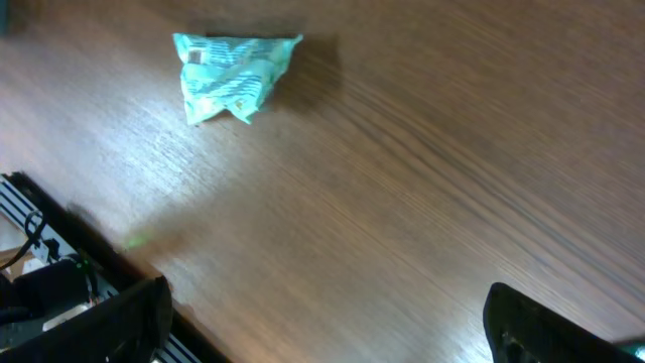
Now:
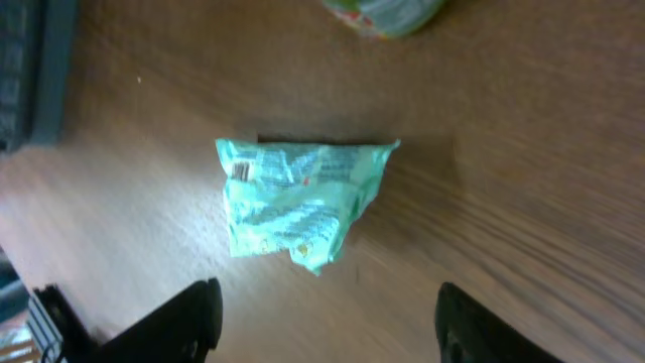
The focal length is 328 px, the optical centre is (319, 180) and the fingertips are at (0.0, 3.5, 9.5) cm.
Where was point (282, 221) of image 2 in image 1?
[225, 87]
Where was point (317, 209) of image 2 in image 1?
[248, 77]
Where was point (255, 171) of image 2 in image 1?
[205, 57]
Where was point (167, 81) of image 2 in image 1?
out of view
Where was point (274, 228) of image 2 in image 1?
[220, 93]
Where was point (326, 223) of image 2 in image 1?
[253, 85]
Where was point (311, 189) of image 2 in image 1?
[245, 65]
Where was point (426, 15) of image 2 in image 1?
out of view
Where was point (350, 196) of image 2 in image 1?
[269, 68]
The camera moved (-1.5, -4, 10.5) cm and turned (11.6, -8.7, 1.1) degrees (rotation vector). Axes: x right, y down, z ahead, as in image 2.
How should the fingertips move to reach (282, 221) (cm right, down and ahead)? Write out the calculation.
Match in image 1: (225, 87)
Lens distortion: small
Corrected for the turn = (225, 87) rotated by (-11.6, 8.7, -1.1) degrees = (278, 159)
Disparity in y = 159 - 221 = -62 px
Pixels from centre = 159 - 180 = -21 px
Depth = (focal length × move down - pixels from centre × move ahead) / disparity = (328 × (-4) - (-21) × 10.5) / (-62) = (-1312 - (-220.5)) / (-62) = -1091.5 / (-62) = 17.6 cm
Right of the camera = (x - centre x) × depth / focal length = (282 - 319) × 17.6 / 328 = -2.0 cm
Down from the camera = (y - centre y) × depth / focal length = (221 - 180) × 17.6 / 328 = 2.2 cm
From the fingertips = (right, down, depth) - fingertips = (-2.0, 2.2, 17.6) - (0.0, 3.5, 9.5) = (-2.0, -1.3, 8.1) cm
Between the fingers? no
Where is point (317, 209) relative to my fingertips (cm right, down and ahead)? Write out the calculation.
Match in image 1: (248, 77)
Lens distortion: small
Corrected for the turn = (248, 77) rotated by (-11.6, 8.7, -1.1) degrees = (300, 149)
Disparity in y = 149 - 209 = -60 px
Pixels from centre = 149 - 180 = -31 px
Depth = (focal length × move down - pixels from centre × move ahead) / disparity = (328 × (-4) - (-31) × 10.5) / (-60) = (-1312 - (-325.5)) / (-60) = -986.5 / (-60) = 16.4 cm
Right of the camera = (x - centre x) × depth / focal length = (317 - 319) × 16.4 / 328 = -0.1 cm
Down from the camera = (y - centre y) × depth / focal length = (209 - 180) × 16.4 / 328 = 1.4 cm
From the fingertips = (right, down, depth) - fingertips = (-0.1, 1.4, 16.4) - (0.0, 3.5, 9.5) = (-0.1, -2.1, 6.9) cm
Between the fingers? no
